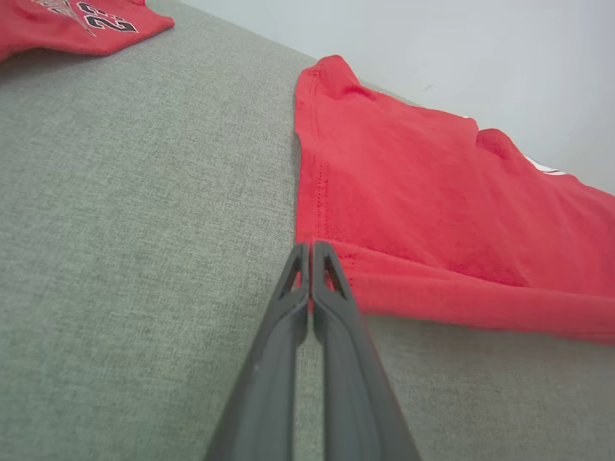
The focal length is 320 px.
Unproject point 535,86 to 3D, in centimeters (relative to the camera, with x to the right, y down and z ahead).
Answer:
(44.0, -27.8, 58.7)

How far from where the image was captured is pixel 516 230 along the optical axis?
0.209m

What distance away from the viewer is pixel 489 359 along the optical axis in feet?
0.546

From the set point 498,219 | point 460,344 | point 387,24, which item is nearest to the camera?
point 460,344

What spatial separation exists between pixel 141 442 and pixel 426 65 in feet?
2.118

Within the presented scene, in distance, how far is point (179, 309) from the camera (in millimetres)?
122

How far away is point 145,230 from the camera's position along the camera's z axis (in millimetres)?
133

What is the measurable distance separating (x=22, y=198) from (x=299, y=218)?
0.391ft

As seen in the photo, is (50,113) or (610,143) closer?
(50,113)

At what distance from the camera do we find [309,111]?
0.754ft

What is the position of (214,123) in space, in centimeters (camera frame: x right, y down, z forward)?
(-5.6, -6.4, 18.5)

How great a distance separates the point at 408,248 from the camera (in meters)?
0.164

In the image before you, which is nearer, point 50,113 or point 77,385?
point 77,385

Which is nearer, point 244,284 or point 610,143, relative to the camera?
point 244,284

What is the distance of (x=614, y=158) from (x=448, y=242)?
0.834 m

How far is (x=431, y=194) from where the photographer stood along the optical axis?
0.674 feet

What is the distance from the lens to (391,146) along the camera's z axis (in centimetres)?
23.1

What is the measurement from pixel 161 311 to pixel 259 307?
0.127 ft

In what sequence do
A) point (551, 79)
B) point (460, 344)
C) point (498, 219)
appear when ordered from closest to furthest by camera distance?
1. point (460, 344)
2. point (498, 219)
3. point (551, 79)

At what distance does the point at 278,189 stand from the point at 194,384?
10.2cm

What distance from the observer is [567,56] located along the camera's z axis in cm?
54.9

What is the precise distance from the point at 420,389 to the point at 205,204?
13.1cm

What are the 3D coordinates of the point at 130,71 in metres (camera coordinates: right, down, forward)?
(-0.110, -0.099, 0.187)
